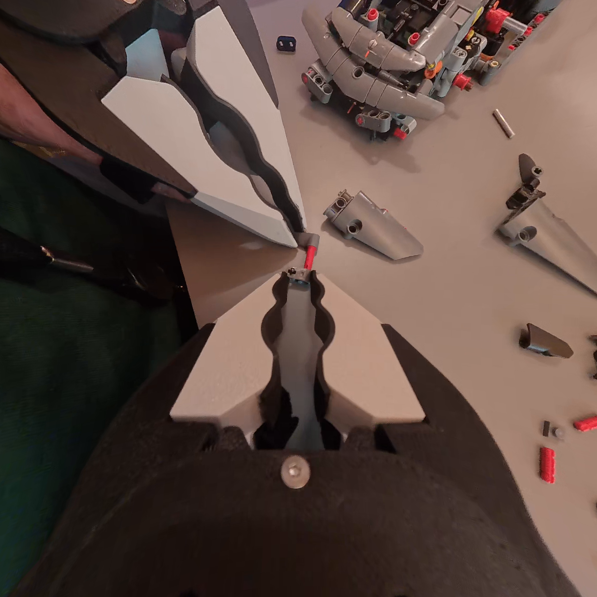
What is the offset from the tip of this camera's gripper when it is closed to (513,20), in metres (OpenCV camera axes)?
(0.142, -0.169, 0.013)

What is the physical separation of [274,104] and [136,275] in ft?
0.357

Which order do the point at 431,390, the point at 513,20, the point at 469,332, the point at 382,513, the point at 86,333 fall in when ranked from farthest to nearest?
1. the point at 513,20
2. the point at 469,332
3. the point at 86,333
4. the point at 431,390
5. the point at 382,513

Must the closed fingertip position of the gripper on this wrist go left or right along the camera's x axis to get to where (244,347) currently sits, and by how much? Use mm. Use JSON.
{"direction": "left", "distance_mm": 18}

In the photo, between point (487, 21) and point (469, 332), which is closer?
point (469, 332)

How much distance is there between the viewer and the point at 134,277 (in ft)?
0.408

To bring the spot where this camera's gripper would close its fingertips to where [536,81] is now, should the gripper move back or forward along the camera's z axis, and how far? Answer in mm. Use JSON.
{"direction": "forward", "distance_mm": 33}

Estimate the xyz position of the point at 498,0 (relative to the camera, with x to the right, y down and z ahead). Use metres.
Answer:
(0.145, -0.215, 0.181)

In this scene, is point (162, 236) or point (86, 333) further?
point (162, 236)

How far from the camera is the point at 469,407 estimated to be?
2.59 inches

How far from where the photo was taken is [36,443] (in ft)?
0.257

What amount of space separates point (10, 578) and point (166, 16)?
194 millimetres

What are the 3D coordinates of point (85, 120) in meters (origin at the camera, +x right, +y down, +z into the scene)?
(-0.074, -0.061, 0.086)

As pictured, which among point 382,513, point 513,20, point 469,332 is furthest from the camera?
point 513,20

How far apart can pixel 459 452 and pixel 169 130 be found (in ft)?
0.464

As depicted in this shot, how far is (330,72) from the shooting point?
0.163 m

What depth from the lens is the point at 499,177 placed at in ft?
0.552

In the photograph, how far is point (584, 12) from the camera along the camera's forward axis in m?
0.199

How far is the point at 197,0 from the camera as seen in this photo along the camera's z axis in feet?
0.323

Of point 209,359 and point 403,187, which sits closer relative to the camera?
point 209,359

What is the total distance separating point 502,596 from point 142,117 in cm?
15.4

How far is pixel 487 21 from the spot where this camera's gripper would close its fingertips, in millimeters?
215

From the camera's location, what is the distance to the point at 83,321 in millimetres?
100

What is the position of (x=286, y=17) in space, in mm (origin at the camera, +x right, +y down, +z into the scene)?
(-10, -234, 209)

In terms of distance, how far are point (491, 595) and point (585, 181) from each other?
0.239m

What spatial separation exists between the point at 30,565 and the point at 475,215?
0.835 feet

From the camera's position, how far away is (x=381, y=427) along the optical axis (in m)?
0.062
